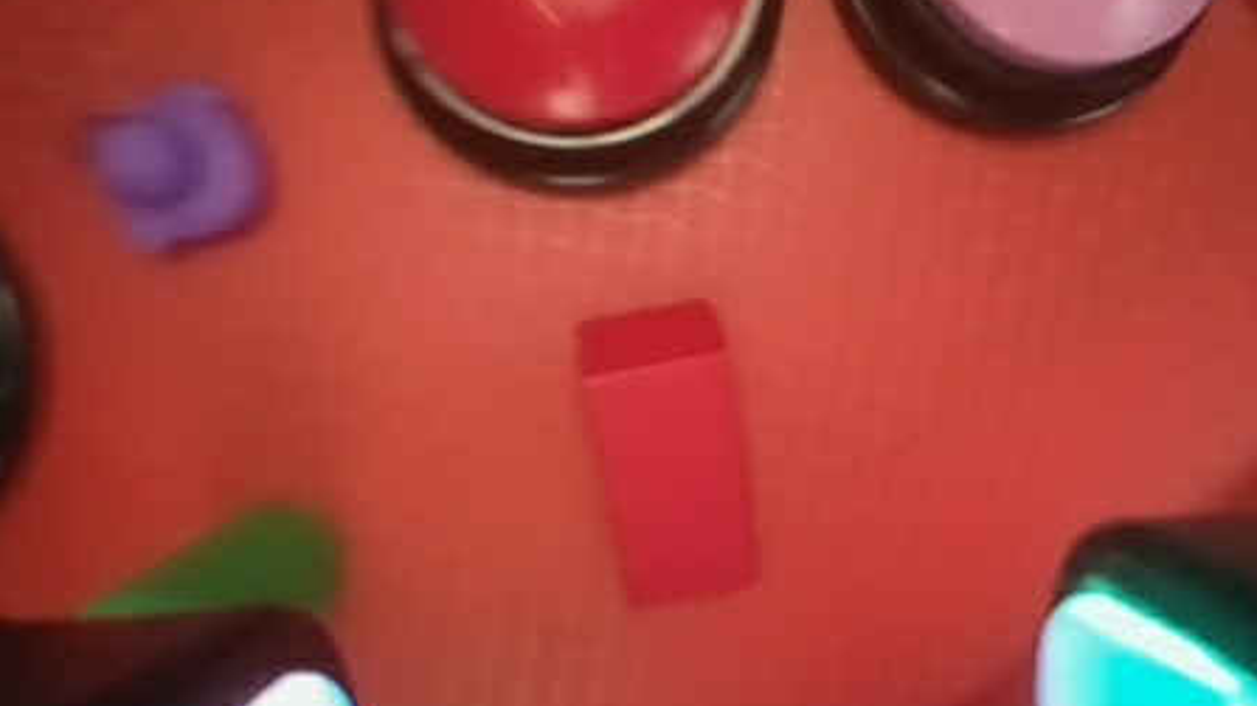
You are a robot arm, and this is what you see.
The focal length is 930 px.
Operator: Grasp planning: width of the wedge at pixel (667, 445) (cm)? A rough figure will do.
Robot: I'd estimate 3 centimeters.
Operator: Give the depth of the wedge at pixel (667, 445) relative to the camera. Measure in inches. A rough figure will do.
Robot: Close to 8 inches.
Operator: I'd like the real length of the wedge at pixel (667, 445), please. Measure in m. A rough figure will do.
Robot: 0.06 meters.
